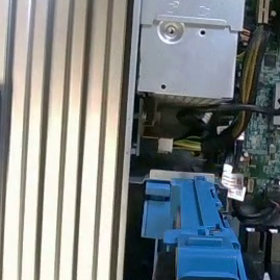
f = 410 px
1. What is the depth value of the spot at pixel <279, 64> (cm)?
Around 40.9cm.
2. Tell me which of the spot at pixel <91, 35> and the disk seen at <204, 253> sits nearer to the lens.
The disk seen at <204, 253> is nearer.
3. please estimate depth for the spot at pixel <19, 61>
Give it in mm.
Its depth is about 441mm.
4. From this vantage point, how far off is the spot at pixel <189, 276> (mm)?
111mm, roughly.
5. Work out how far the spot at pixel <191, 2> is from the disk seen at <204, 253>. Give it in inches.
Close to 7.4in.
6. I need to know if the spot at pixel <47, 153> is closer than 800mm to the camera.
yes
